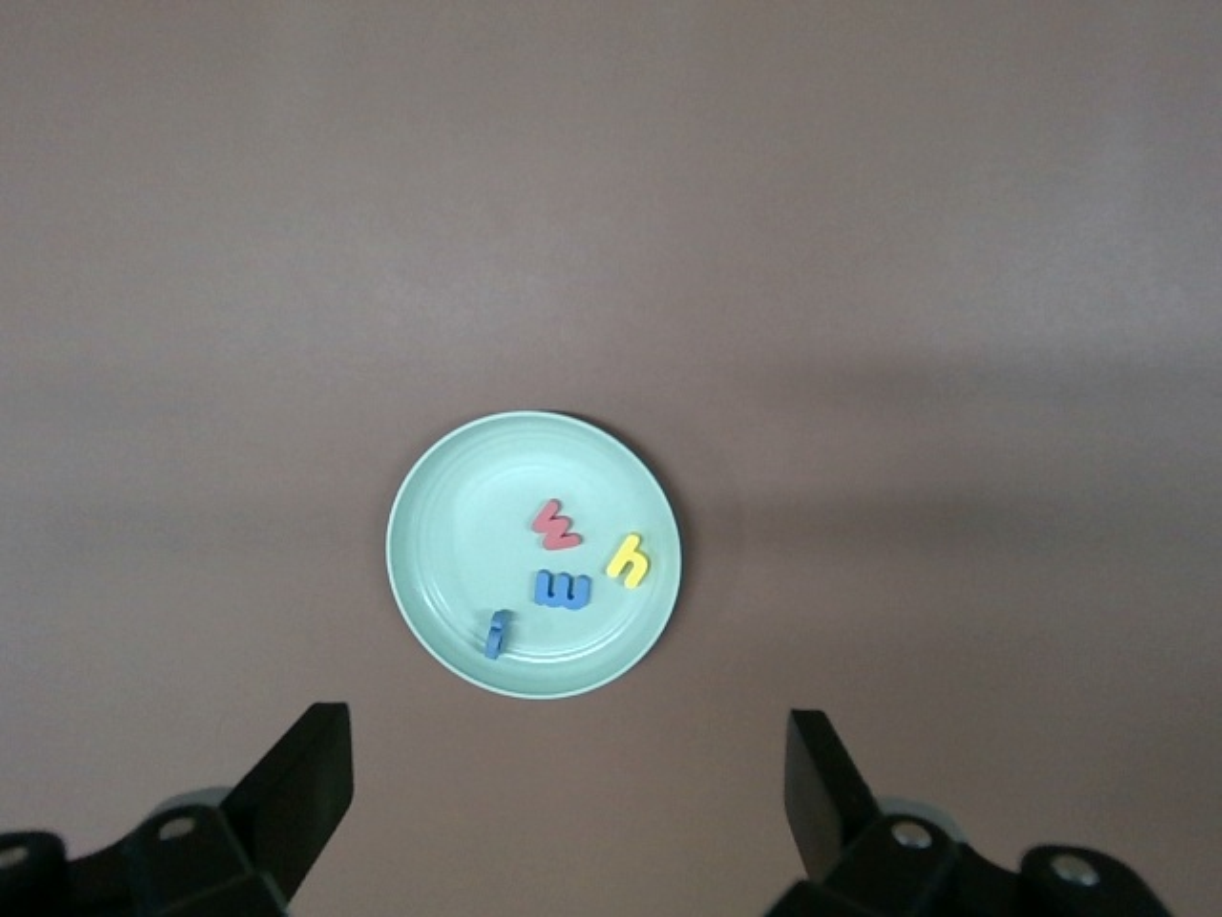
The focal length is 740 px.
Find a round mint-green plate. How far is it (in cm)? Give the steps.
Position in the image: (468, 554)
Opposite edges: (388, 554), (680, 554)
Span in the image = 680 - 388 = 292 px
Actual span ~ 19.8 cm
Depth = focal length * actual span / span in the image = 740 * 19.8 / 292 = 50.2 cm
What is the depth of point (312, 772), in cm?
13.1
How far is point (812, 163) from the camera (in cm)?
46.2
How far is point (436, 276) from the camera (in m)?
0.493
